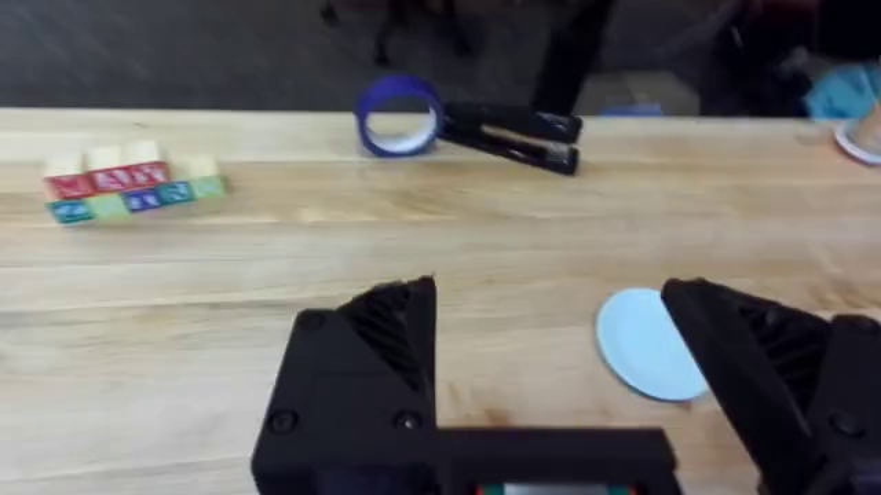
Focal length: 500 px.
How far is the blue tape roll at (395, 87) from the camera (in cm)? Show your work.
Real size ~ 9.2 cm
Edge pixels: (399, 74), (399, 156)
Size in pixels = 156 - 74 = 82 px
Depth = focal length * real size / size in pixels = 500 * 9.2 / 82 = 56.1 cm
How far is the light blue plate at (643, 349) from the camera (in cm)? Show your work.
Real size ~ 10.9 cm
Edge pixels: (615, 295), (670, 401)
Size in pixels = sqrt((670 - 615)**2 + (401 - 295)**2) = 119 px
Depth = focal length * real size / size in pixels = 500 * 10.9 / 119 = 45.8 cm
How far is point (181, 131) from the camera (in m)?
0.582
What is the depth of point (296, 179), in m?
0.556
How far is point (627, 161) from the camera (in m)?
0.636
